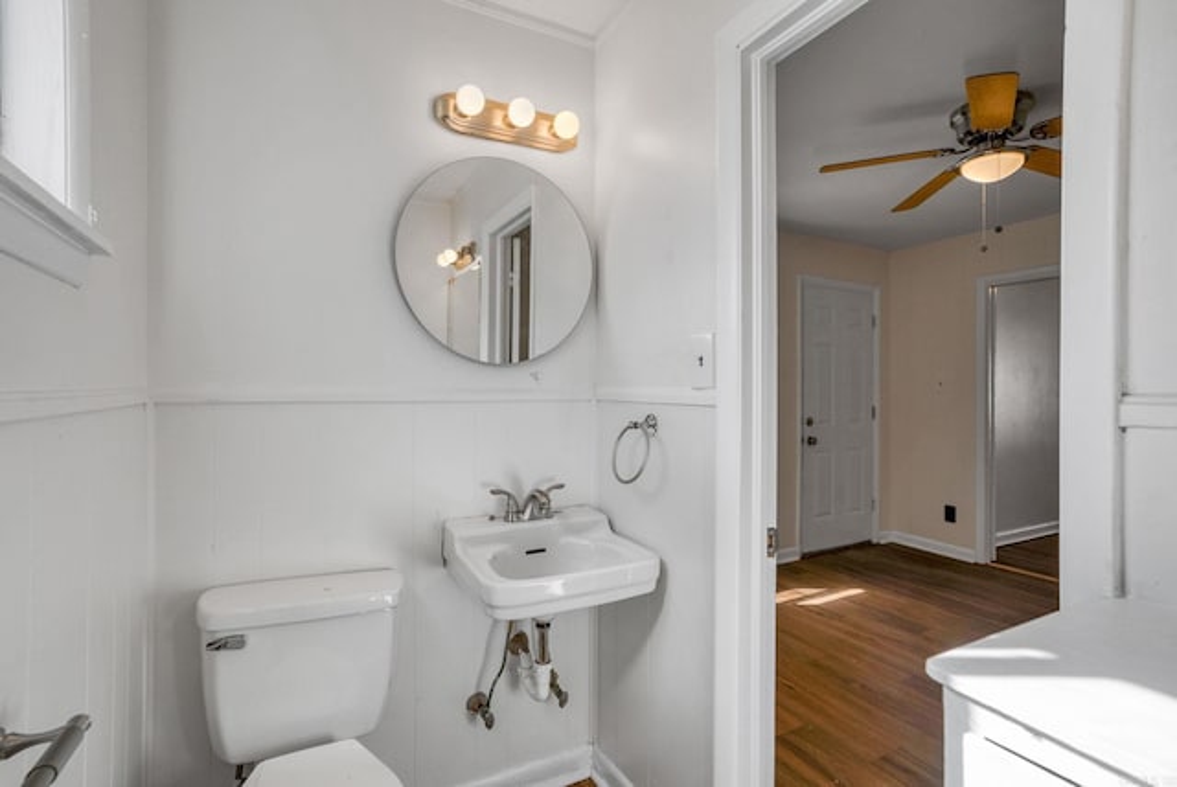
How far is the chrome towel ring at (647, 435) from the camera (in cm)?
164.3
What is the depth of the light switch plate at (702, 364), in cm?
139.4
